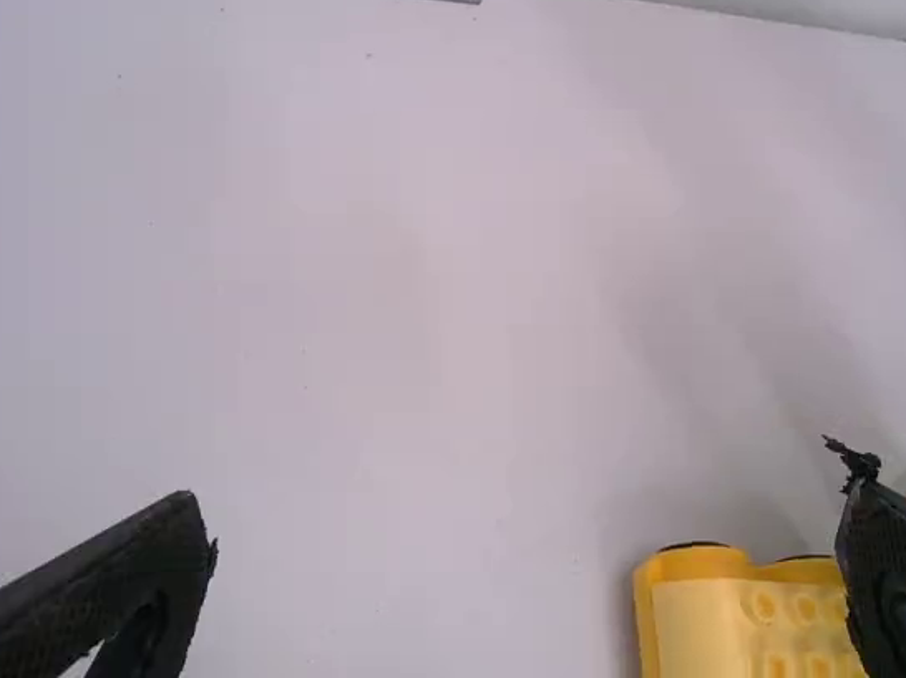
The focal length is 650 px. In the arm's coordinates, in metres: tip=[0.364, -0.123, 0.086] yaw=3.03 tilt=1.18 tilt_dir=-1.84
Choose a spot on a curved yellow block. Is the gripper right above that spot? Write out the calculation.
Curved yellow block: pixel (717, 615)
Going straight down, the gripper lands at: (371, 663)
Error right in the image ~ 0.093 m
Error up in the image ~ 0.011 m
Image right, in the arm's axes = (cos(yaw), sin(yaw)) = (cos(3.03), sin(3.03)) = (-0.994, 0.111)
Image up, in the arm's axes = (-sin(yaw), cos(yaw)) = (-0.111, -0.994)
Move = error right * image right + error up * image up = 0.093 * (-0.994, 0.111) + 0.011 * (-0.111, -0.994) = (-0.094, -0.001) m
Goal = tip + move = (0.364, -0.123) + (-0.094, -0.001) = (0.270, -0.124) m
Length of the move = sqrt((-0.094)**2 + (-0.001)**2) = 0.094 m
Lined up (within 0.02 m)? 0.094 >= 0.02, so no
